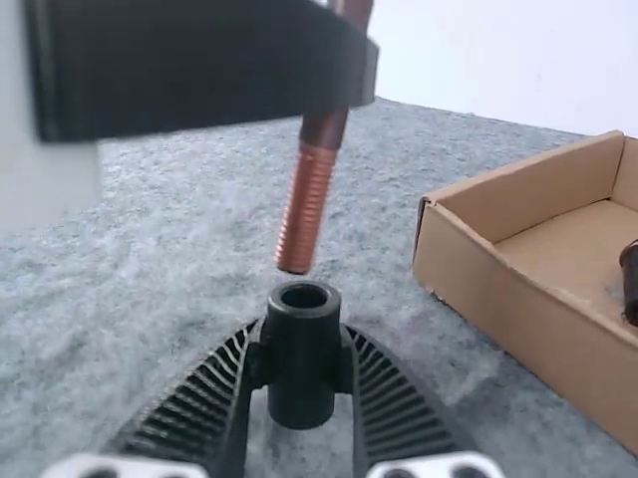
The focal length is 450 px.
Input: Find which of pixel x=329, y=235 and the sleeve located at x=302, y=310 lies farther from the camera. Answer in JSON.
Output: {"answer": "pixel x=329, y=235"}
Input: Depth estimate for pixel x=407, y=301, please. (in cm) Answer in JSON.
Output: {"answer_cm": 19.7}
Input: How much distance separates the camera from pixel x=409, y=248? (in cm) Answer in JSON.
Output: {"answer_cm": 23.2}
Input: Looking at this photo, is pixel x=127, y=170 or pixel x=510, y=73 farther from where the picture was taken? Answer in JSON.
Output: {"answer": "pixel x=510, y=73"}
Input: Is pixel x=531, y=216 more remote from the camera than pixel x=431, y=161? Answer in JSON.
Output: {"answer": false}
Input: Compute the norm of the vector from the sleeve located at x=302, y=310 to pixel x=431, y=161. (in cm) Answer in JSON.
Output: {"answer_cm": 24.1}
